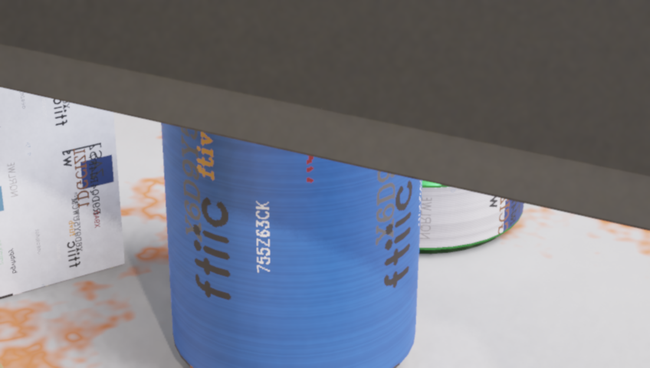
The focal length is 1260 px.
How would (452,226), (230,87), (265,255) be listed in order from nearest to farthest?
(230,87)
(265,255)
(452,226)

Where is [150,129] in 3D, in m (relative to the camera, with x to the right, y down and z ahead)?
(-0.081, -0.025, 0.587)

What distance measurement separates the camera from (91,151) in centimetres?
44.6

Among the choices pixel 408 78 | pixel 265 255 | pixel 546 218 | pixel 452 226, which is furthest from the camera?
pixel 546 218

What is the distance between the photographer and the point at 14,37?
29.1 centimetres

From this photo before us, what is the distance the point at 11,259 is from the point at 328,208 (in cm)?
14.2

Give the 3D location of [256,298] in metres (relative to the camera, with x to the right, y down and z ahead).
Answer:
(-0.020, 0.034, 0.373)

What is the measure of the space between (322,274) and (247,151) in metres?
0.04

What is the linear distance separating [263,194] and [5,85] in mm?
87

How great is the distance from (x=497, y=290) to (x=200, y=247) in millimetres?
130

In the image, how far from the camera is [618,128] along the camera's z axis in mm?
230

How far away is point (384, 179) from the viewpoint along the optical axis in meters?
0.37

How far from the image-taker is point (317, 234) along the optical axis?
36.3 centimetres

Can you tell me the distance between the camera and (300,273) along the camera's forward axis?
36.8 centimetres

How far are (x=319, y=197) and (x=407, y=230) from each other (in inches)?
1.54

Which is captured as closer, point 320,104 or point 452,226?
point 320,104

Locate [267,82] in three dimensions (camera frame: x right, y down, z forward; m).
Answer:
(-0.012, -0.021, 0.262)

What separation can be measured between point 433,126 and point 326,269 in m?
0.13

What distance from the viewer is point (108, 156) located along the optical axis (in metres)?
0.45

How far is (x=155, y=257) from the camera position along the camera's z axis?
478 mm

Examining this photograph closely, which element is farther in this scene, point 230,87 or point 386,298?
point 386,298

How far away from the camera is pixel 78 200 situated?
0.45 metres

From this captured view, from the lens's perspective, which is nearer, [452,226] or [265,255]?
[265,255]
